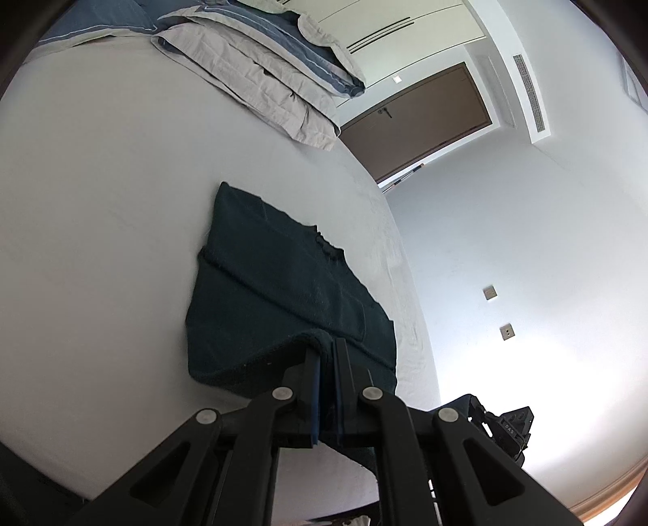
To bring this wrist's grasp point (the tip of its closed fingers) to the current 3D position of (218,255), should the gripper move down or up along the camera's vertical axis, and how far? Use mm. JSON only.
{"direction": "up", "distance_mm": 64}

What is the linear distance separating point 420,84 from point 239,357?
303.7cm

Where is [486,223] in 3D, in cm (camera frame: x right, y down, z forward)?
(135.3, -46.8, 172.0)

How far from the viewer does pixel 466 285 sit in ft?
5.312

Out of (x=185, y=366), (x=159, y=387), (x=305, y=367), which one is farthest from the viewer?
(x=185, y=366)

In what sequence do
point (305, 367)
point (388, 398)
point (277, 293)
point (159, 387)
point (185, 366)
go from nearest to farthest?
1. point (388, 398)
2. point (305, 367)
3. point (159, 387)
4. point (185, 366)
5. point (277, 293)

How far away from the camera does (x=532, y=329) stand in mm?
1132

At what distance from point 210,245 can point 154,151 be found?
0.178 meters

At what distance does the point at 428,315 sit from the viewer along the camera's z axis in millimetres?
1732

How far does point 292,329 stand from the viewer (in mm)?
342

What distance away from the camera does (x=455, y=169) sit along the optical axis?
2.262 meters

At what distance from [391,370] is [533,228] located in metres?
1.791

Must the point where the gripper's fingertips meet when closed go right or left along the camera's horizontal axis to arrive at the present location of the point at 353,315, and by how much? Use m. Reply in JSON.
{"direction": "right", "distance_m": 0.059}

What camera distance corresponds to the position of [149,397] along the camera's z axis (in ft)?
0.510

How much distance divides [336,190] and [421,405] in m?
0.729

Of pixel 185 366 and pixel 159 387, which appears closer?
pixel 159 387

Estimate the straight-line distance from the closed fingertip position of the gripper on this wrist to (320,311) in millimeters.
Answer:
278

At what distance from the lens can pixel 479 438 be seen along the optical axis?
0.050m

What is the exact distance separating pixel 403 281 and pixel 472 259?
3.631 feet

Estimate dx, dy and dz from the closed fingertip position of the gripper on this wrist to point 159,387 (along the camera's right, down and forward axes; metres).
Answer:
(-0.144, 0.060, 0.037)

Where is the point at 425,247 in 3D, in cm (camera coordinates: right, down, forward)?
(89.3, -28.2, 207.0)

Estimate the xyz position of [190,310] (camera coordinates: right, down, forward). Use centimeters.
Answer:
(-13.8, 3.2, 22.9)

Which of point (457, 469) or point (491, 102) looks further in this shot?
point (491, 102)

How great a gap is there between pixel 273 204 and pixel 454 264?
1.735m

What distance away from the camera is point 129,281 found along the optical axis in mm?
184

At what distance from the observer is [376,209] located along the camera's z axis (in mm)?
1168
